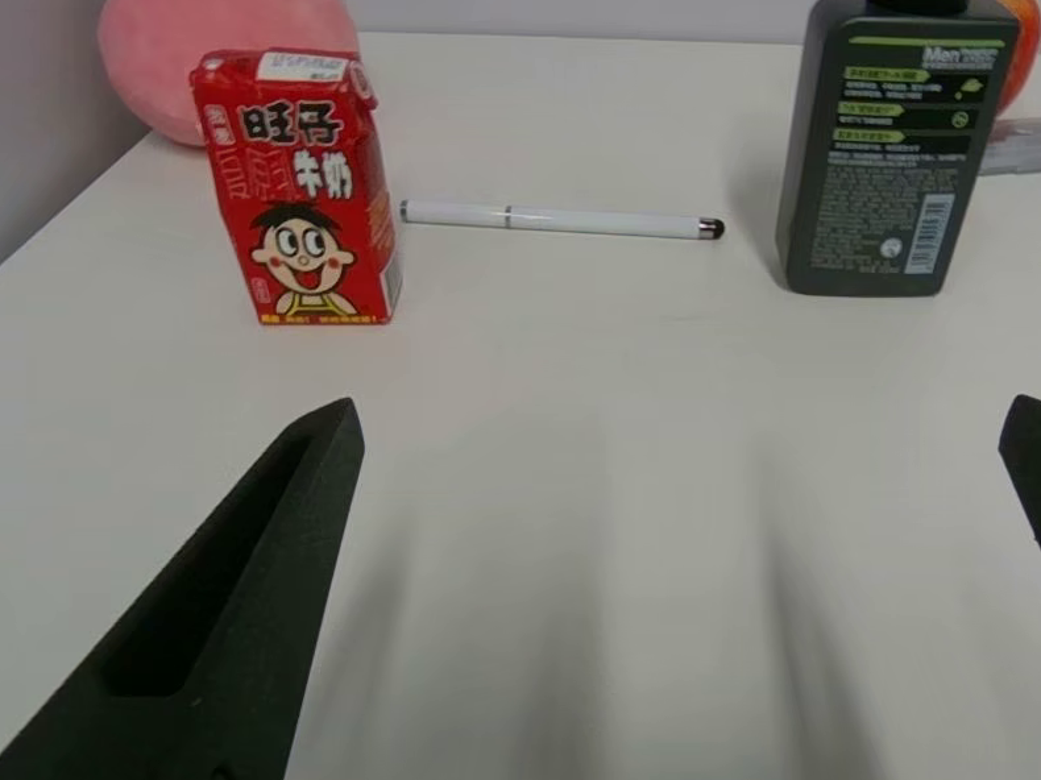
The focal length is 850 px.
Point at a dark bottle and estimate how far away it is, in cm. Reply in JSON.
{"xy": [907, 41], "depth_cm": 26.5}
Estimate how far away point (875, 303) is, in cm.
33.2
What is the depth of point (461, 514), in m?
0.242
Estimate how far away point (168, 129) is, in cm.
40.4
